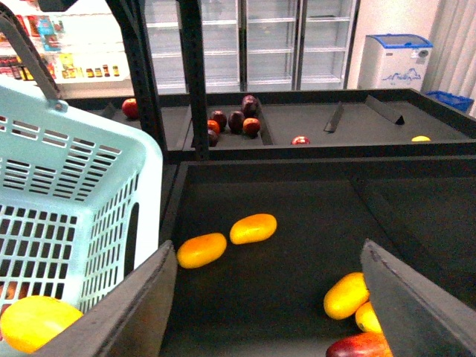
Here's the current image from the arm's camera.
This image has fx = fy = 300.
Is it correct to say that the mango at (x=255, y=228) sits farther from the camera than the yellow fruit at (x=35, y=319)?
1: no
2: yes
2: yes
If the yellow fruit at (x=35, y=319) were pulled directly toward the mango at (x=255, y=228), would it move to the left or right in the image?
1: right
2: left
1: right
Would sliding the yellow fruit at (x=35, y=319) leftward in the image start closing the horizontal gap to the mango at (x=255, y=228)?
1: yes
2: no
2: no
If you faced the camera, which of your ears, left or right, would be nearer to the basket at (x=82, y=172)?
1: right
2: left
1: right
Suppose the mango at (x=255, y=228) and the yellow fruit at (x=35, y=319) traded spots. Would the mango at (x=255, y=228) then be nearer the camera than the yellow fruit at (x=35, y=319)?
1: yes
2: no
1: yes
